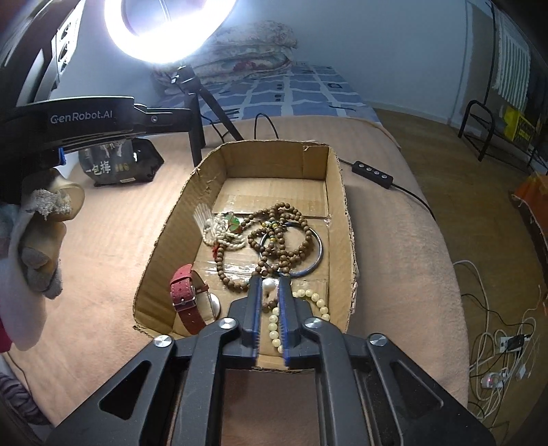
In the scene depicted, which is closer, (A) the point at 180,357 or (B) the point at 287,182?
(A) the point at 180,357

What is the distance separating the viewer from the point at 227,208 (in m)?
0.278

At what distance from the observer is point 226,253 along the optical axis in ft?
0.786

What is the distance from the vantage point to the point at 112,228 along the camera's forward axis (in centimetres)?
29.6

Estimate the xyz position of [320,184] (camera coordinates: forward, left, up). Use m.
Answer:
(0.292, -0.073, 0.063)

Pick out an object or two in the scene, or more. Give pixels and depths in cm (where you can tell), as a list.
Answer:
- cardboard box (337, 191): 22.1 cm
- pale bead strand (315, 296)
- brown beads (284, 236): 24.5 cm

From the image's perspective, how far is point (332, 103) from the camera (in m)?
0.553

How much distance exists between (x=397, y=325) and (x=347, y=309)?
9.2cm

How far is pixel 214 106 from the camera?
30.4cm

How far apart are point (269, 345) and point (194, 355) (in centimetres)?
13.1

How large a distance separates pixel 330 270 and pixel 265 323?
0.275 ft

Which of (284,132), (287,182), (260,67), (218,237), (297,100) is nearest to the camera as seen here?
(218,237)

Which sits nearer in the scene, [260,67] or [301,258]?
[301,258]

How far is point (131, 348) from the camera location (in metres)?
0.174

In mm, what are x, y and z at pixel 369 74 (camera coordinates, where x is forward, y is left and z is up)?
(1092, -719, 1102)

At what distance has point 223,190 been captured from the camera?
0.303 meters

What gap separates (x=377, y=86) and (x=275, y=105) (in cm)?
118.6

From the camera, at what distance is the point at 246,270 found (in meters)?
0.222
